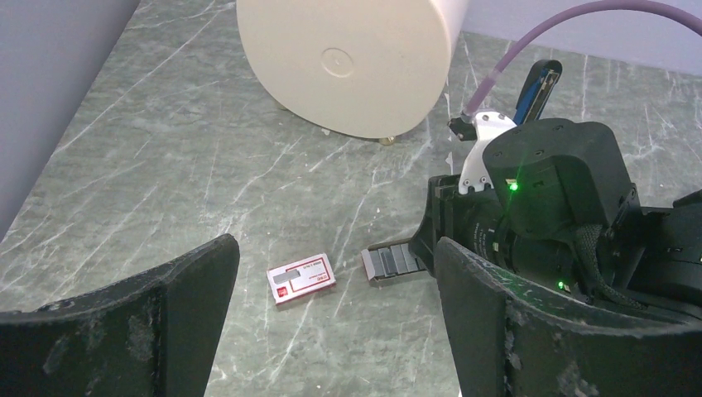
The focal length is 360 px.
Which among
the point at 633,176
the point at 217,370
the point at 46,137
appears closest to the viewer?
the point at 217,370

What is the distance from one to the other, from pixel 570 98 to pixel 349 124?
15.88 inches

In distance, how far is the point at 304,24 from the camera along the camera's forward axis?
0.347 metres

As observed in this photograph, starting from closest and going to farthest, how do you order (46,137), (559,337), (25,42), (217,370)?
(559,337) → (217,370) → (25,42) → (46,137)

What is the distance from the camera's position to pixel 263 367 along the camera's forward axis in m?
0.357

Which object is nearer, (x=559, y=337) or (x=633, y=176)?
(x=559, y=337)

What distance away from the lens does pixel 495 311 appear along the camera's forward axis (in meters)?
0.087

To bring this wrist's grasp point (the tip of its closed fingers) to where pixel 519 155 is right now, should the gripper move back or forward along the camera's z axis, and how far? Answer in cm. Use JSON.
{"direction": "forward", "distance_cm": 6.8}

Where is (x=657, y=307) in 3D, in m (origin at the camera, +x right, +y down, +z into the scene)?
(0.162, 0.056, 0.186)

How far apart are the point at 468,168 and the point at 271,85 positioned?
10.46 inches

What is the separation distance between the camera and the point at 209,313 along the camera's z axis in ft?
0.384

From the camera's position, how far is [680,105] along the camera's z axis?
0.629 meters

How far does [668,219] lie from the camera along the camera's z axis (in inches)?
8.39

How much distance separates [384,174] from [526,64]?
1.186ft

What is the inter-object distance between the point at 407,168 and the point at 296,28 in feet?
0.746

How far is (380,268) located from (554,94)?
1.454 feet

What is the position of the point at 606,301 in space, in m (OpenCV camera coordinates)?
(0.149, 0.059, 0.206)

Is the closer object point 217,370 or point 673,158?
point 217,370

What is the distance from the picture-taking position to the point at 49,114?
43.8 cm

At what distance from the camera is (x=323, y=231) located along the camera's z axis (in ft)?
1.415

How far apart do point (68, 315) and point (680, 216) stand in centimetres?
28.8

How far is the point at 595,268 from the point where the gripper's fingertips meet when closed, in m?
0.162

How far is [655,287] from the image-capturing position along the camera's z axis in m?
0.189

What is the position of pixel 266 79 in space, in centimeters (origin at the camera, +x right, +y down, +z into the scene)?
(-10.1, -14.7, 43.4)

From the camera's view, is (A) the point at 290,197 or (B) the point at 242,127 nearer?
(A) the point at 290,197

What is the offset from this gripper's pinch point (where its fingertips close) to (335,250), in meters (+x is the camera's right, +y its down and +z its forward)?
(-0.011, 0.041, 0.274)

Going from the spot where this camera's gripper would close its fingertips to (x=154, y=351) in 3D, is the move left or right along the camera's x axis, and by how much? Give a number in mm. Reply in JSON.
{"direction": "left", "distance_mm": 41}
